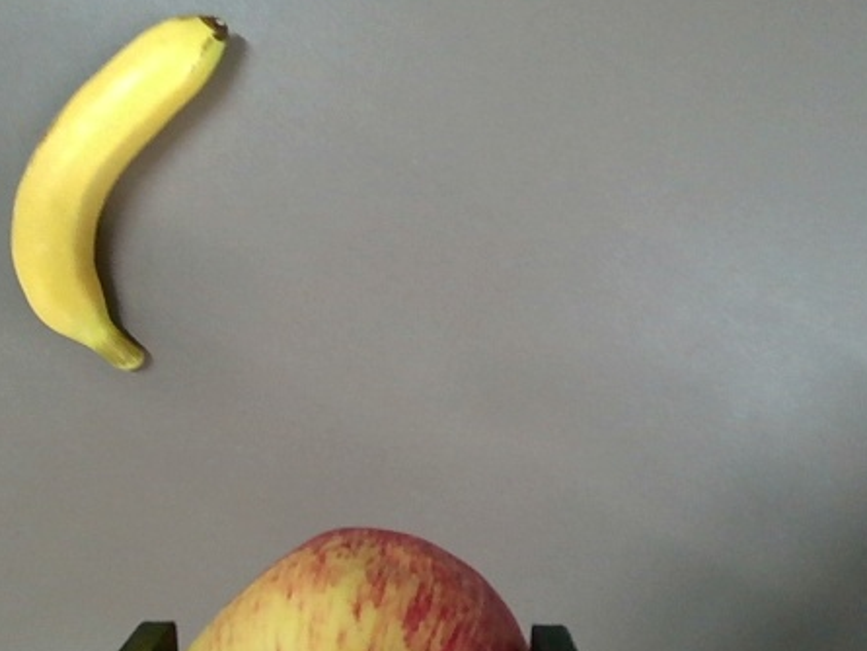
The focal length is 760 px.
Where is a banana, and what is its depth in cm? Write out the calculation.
Position in the image: (127, 102)
Opposite edges: (64, 335), (143, 32)
Size in the image = sqrt((143 - 64)^2 + (335 - 32)^2) = 313 px
True size ≈ 16.3 cm
Distance from the camera = focal length * true size / size in the image = 760 * 16.3 / 313 = 39.6 cm
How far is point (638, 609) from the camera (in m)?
0.46
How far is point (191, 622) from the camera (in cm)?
47.6
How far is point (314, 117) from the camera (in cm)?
40.5
